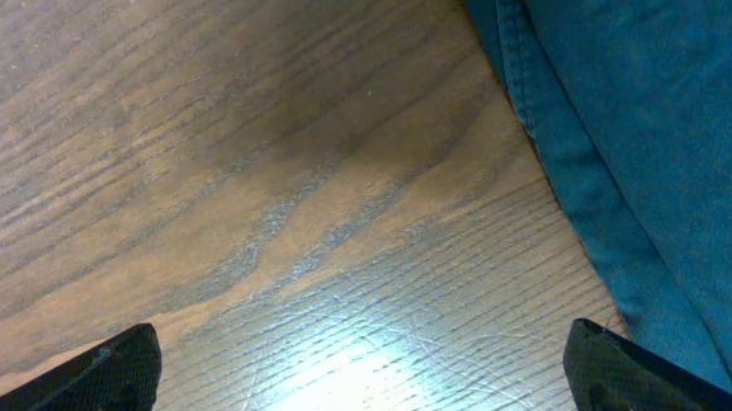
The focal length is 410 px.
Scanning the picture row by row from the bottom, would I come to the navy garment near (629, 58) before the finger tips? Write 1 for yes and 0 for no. 0
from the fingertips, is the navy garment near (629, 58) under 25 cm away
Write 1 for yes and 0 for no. 1
